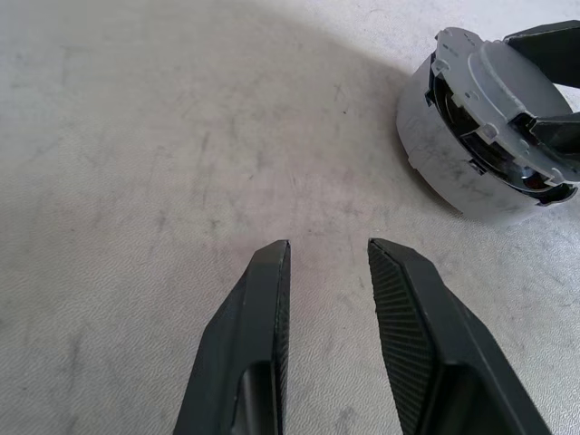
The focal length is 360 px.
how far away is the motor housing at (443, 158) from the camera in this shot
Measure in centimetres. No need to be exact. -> Approximately 14 cm.
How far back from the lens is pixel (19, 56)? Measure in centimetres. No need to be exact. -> Maybe 12 cm.
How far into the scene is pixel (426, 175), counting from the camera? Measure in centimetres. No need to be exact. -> About 15 cm.
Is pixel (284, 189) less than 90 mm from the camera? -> no
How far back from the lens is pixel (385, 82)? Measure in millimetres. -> It's 192 mm away.
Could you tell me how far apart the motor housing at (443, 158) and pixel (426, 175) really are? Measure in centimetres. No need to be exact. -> That's roughly 1 cm.
